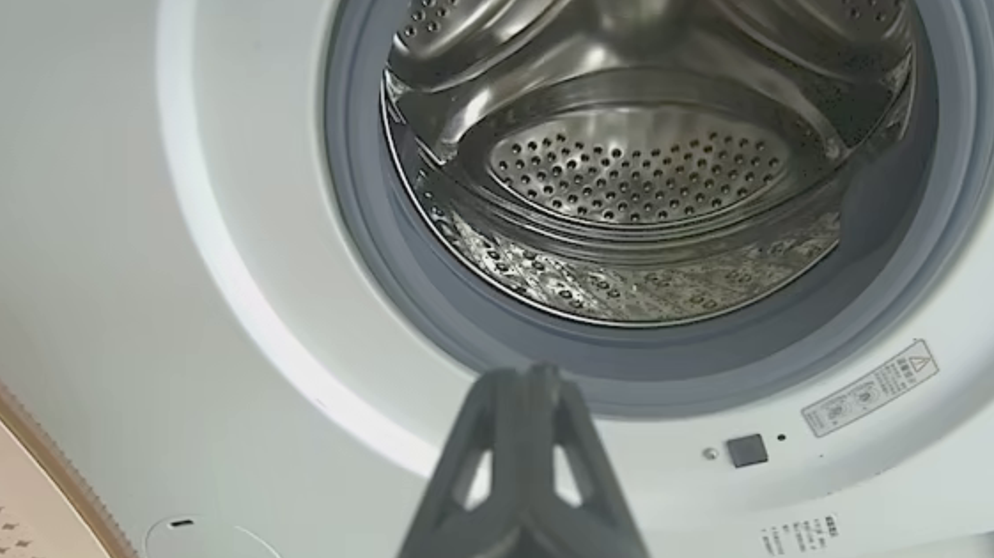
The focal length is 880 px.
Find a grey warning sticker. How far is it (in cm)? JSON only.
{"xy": [909, 371], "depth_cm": 50.8}
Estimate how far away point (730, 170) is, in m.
0.85
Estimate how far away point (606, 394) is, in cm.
54.0
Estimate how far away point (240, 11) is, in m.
0.43
